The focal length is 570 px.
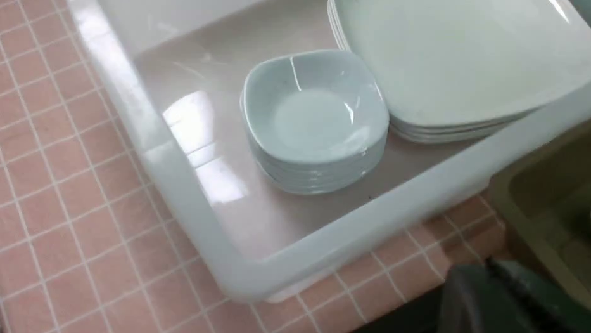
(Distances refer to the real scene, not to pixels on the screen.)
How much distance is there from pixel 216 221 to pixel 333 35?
0.34m

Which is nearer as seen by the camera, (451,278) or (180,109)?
(451,278)

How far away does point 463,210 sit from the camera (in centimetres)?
53.9

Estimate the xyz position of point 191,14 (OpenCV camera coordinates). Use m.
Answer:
(-0.116, -0.170, 0.636)

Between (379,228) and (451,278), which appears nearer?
(451,278)

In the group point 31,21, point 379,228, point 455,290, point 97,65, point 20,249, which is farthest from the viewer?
point 31,21

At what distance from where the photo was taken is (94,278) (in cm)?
51.9

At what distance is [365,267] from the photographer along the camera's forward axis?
1.689ft

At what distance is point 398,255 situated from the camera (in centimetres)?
51.9

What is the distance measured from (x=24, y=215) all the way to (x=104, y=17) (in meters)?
0.21

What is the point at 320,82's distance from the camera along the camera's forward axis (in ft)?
1.76

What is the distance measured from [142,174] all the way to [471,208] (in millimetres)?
319

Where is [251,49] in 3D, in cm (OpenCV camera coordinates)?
(-5.0, -13.3, 64.9)

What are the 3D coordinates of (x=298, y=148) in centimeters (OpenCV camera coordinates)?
(0.3, -1.6, 50.7)

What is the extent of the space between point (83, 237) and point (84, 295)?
0.06m

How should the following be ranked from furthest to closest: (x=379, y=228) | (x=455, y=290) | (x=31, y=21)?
(x=31, y=21) → (x=379, y=228) → (x=455, y=290)

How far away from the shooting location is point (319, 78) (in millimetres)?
537

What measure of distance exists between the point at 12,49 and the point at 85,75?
10.5 centimetres

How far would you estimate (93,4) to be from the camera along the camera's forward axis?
19.17 inches

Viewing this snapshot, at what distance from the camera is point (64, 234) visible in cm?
54.1

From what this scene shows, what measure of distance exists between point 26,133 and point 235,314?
302 millimetres

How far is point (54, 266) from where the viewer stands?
0.53 m

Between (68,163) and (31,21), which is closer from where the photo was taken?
(68,163)
